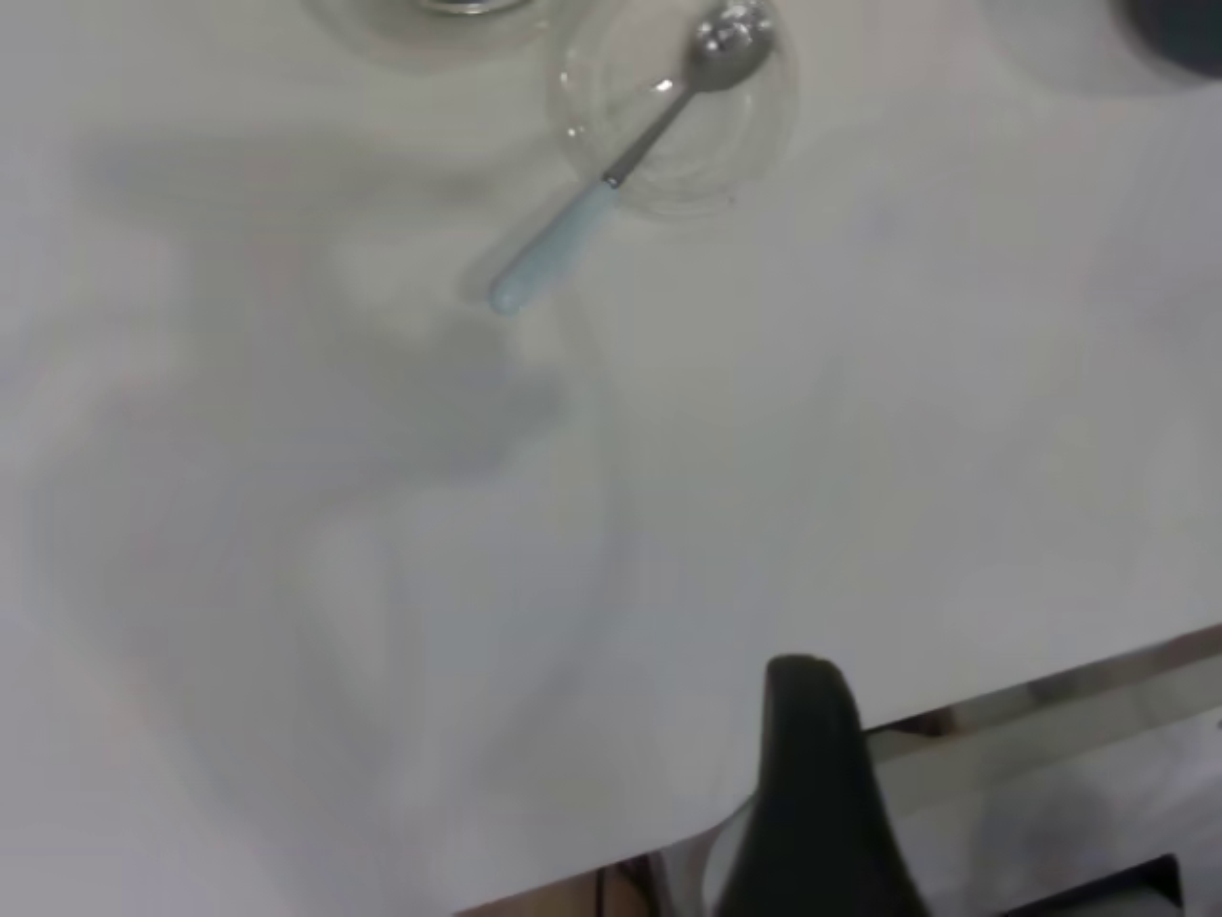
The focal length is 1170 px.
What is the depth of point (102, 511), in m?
0.424
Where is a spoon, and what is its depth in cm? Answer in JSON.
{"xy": [732, 42], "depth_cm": 43.7}
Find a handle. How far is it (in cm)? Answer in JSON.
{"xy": [541, 262], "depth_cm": 44.0}
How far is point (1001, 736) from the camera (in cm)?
83.8
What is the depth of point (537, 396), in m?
0.450
